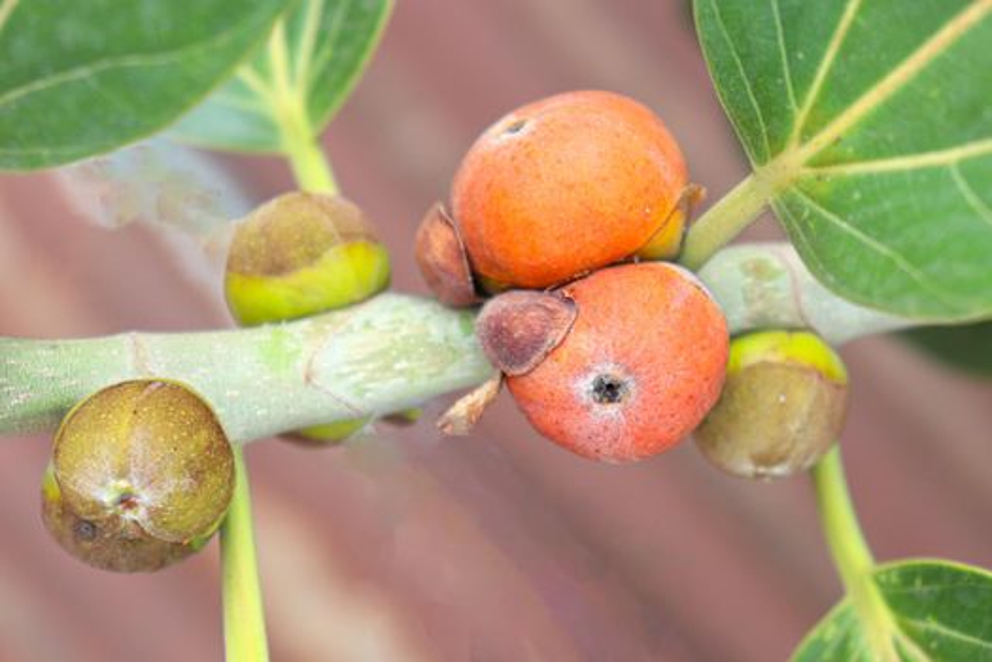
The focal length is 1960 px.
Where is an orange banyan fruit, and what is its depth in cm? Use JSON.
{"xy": [569, 190], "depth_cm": 14.8}
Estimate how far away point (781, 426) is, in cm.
16.8
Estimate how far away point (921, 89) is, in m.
0.143
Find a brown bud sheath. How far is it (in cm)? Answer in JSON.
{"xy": [444, 260], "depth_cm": 16.1}
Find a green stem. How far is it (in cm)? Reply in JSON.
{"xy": [726, 220], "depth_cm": 15.7}
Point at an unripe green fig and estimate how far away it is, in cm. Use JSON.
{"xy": [138, 477], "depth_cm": 14.4}
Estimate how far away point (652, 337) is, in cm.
14.6
